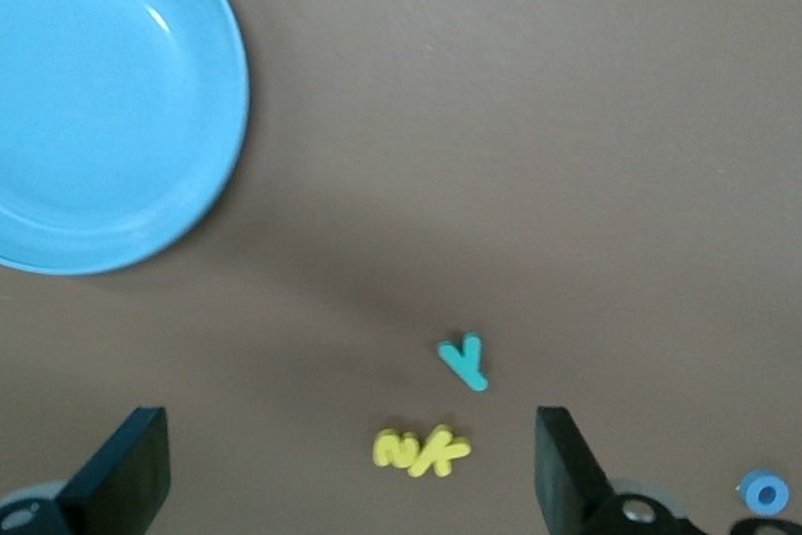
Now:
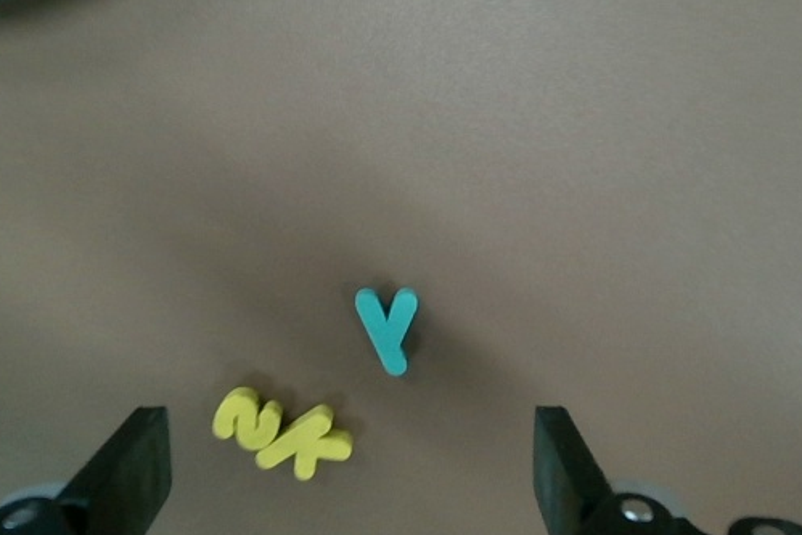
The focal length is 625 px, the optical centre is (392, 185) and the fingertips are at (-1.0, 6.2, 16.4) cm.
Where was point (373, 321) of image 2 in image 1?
[454, 361]
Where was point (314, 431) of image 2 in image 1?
[441, 443]
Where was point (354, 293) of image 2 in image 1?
[436, 346]
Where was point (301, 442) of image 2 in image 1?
[435, 453]
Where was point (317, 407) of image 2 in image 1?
[437, 427]
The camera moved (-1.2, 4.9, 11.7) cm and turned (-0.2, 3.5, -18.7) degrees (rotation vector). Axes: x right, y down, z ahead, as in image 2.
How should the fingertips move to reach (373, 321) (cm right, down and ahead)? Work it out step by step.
Match in image 1: (454, 361)
Lens distortion: small
Corrected for the turn = (454, 361) rotated by (0.2, -3.5, 18.7) degrees = (357, 363)
Shift in y = 363 − 321 = 42 px
Pixels from centre = 363 − 185 = 178 px
Depth = (focal length × move down − pixels from centre × move ahead) ÷ shift = (625 × 4.9 − 178 × 11.7) ÷ 42 = (3062.5 − 2082.6) ÷ 42 = 979.9 ÷ 42 = 23.3 cm
Right of the camera = (x − centre x) × depth ÷ focal length = (373 − 392) × 23.3 ÷ 625 = -0.7 cm
Down from the camera = (y − centre y) × depth ÷ focal length = (321 − 185) × 23.3 ÷ 625 = 5.1 cm
Offset = (right, down, depth) − fingertips = (-0.7, 5.1, 23.3) − (-1.0, 6.2, 16.4) = (0.3, -1.1, 6.9) cm
Is that point where the fingertips would close? no
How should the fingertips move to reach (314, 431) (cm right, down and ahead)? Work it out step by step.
Match in image 1: (441, 443)
Lens distortion: small
Corrected for the turn = (441, 443) rotated by (0.2, -3.5, 18.7) degrees = (319, 437)
Shift in y = 437 − 431 = 6 px, too small to triangulate
Estimated depth ≈ 24.1 cm
Right of the camera = (x − centre x) × depth ÷ focal length = (314 − 392) × 24.1 ÷ 625 = -3.0 cm
Down from the camera = (y − centre y) × depth ÷ focal length = (431 − 185) × 24.1 ÷ 625 = 9.5 cm
Offset = (right, down, depth) − fingertips = (-3.0, 9.5, 24.1) − (-1.0, 6.2, 16.4) = (-2.0, 3.3, 7.7) cm
Is that point where the fingertips would close? no
